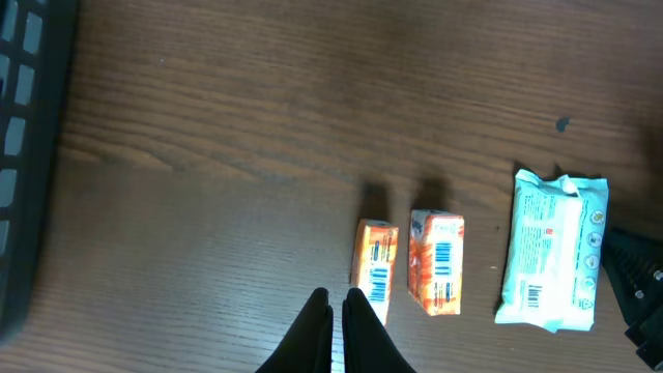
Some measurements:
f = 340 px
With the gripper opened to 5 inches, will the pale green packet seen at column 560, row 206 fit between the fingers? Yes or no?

yes

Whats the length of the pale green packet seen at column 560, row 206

5.2 inches

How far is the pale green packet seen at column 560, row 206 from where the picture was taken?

11.4 inches

